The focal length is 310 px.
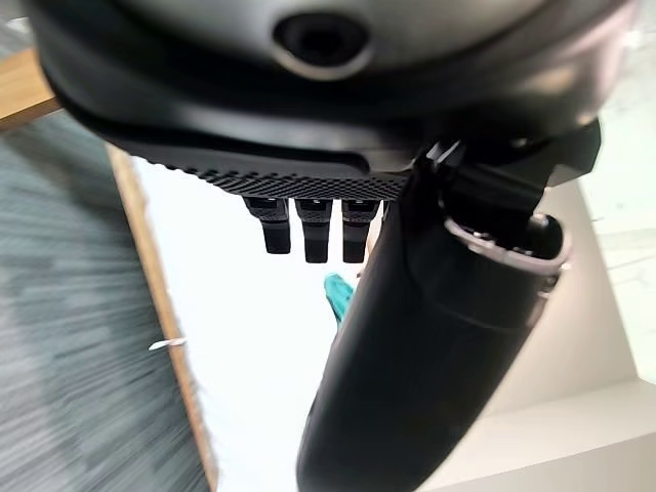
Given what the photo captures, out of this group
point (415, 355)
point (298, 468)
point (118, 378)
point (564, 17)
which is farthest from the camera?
point (118, 378)

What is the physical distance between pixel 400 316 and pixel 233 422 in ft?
2.51

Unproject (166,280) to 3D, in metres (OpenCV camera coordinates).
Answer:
(-0.389, 0.050, 0.687)

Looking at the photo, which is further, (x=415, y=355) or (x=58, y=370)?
(x=58, y=370)

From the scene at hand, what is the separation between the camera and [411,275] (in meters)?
0.06

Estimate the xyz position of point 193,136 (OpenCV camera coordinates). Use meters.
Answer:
(-0.026, -0.021, 0.054)

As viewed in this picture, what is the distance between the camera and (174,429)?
1.04 m

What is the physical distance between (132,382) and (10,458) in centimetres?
34.9

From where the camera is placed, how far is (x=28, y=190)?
794 mm

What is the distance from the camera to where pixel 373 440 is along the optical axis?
7.1cm

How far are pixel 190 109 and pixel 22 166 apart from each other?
3.671 feet

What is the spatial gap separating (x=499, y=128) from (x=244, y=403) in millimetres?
770

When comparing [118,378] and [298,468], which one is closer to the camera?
[298,468]

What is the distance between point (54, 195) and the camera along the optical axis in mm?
867

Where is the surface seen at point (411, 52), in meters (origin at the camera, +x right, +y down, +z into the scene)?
(0.009, -0.028, 0.042)

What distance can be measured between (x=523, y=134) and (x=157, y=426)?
4.045 feet

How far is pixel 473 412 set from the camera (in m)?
0.07

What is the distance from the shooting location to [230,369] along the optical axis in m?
0.69

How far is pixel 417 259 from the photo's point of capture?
5.8cm

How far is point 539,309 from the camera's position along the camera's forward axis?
0.06 m

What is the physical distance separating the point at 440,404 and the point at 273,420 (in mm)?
743

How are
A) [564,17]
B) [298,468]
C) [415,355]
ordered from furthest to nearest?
[298,468]
[415,355]
[564,17]

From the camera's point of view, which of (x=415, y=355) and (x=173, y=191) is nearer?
(x=415, y=355)
